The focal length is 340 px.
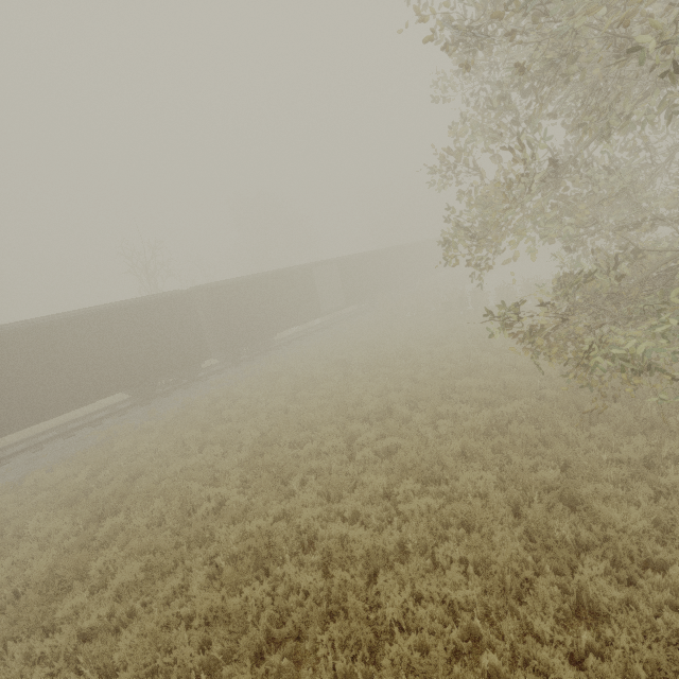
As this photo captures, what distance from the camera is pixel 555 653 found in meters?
4.09

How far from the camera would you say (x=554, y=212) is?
26.1 feet

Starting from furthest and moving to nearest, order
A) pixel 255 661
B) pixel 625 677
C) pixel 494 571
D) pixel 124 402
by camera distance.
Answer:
pixel 124 402 > pixel 494 571 > pixel 255 661 > pixel 625 677

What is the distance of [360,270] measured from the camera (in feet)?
91.1

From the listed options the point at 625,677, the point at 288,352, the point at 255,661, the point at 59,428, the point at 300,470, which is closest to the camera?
the point at 625,677

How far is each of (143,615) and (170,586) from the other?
518mm

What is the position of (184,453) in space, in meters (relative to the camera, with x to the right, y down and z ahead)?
(-5.25, 3.85, 11.47)

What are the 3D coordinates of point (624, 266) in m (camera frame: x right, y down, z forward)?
(6.43, -1.64, 7.66)

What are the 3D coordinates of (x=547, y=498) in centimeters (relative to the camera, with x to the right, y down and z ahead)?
(393, 299, 640)

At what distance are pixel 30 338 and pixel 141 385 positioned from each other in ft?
15.2

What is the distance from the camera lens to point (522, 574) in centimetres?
499

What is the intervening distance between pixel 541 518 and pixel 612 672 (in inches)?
81.3

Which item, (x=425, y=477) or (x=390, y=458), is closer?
(x=425, y=477)

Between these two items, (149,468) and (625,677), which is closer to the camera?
(625,677)

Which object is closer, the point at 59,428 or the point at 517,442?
the point at 517,442

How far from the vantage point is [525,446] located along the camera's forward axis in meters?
8.17

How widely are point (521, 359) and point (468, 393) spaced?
11.1 feet

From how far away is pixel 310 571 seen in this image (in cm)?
600

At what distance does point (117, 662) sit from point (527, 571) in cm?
618

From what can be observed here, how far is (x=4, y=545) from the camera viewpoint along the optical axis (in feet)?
27.3

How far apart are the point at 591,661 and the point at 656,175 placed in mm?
10782

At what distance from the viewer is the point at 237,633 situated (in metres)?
5.34
